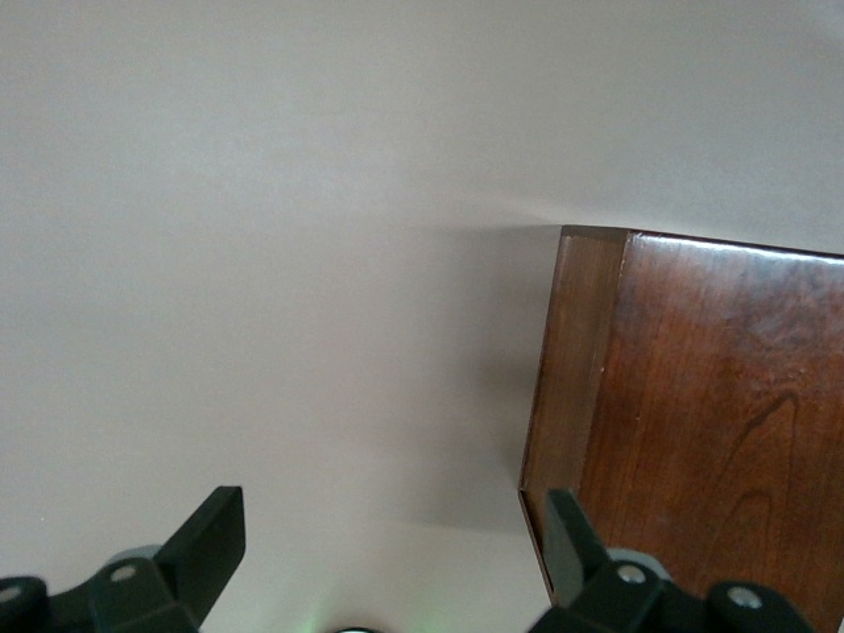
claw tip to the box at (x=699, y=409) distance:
35 centimeters
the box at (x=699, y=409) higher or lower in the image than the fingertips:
higher
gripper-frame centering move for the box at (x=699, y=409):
right: 24 centimeters and down: 3 centimeters
